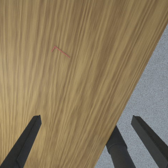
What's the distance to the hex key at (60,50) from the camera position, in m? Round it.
0.33 m.
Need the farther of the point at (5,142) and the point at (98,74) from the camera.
The point at (5,142).
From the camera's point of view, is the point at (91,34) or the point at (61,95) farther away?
The point at (61,95).
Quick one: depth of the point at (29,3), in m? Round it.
0.28 m.
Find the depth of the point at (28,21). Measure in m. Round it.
0.29 m.
